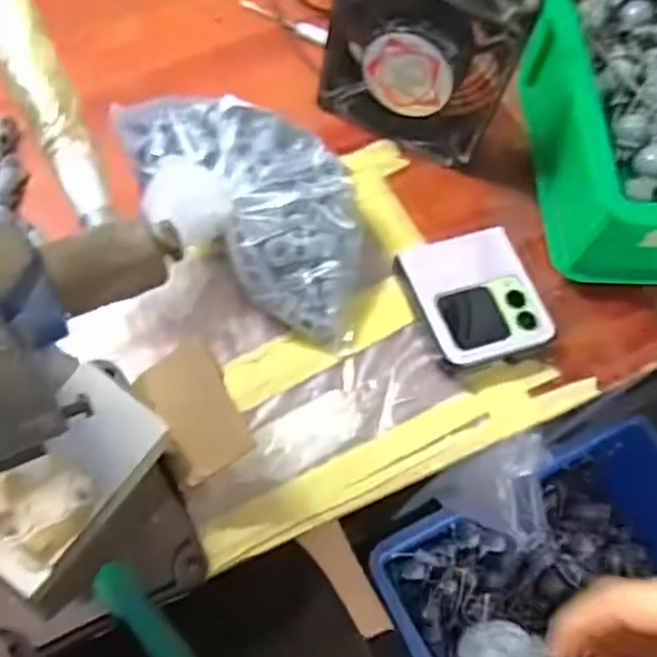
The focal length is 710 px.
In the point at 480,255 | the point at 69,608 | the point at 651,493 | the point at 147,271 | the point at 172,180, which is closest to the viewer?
the point at 147,271

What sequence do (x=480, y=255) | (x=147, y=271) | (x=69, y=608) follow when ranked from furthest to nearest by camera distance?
1. (x=480, y=255)
2. (x=69, y=608)
3. (x=147, y=271)

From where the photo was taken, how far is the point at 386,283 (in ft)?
1.606

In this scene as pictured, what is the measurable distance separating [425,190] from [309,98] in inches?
4.62

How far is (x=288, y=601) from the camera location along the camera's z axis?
1.462ft

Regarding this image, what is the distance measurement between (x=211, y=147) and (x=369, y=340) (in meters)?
0.160

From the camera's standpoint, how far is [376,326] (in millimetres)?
467

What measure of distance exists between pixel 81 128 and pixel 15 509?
187mm

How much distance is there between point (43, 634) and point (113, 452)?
9.5 cm

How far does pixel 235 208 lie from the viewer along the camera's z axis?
0.435 metres

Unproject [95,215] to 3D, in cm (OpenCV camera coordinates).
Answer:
(-8.4, -4.0, 25.3)

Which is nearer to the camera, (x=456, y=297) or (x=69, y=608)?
(x=69, y=608)

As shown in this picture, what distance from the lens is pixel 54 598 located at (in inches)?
13.24

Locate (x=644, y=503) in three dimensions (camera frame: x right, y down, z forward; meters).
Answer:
(0.422, 0.237, 0.973)

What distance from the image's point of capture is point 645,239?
47.1 centimetres

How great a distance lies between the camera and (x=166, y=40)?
573 millimetres

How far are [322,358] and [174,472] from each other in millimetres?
123

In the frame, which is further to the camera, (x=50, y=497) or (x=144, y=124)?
(x=144, y=124)

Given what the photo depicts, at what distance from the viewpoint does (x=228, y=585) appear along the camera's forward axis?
44.0cm

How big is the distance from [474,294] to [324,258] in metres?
0.102

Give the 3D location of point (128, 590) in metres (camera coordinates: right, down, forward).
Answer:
(-0.100, 0.131, 0.340)

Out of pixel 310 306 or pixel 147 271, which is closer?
pixel 147 271

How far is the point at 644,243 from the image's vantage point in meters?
0.473
